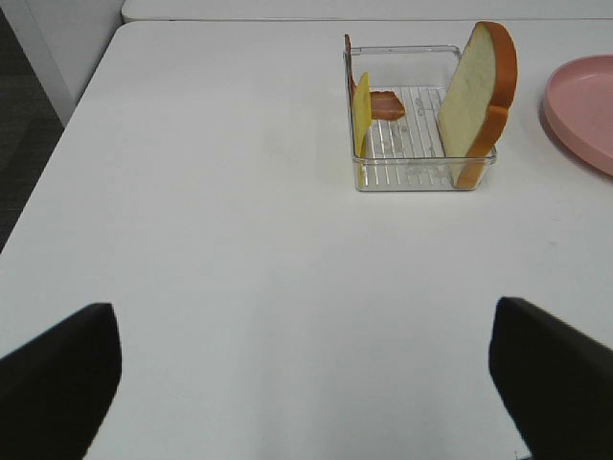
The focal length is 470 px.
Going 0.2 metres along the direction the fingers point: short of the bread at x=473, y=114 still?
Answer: yes
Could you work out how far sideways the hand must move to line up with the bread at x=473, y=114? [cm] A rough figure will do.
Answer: right by 16 centimetres
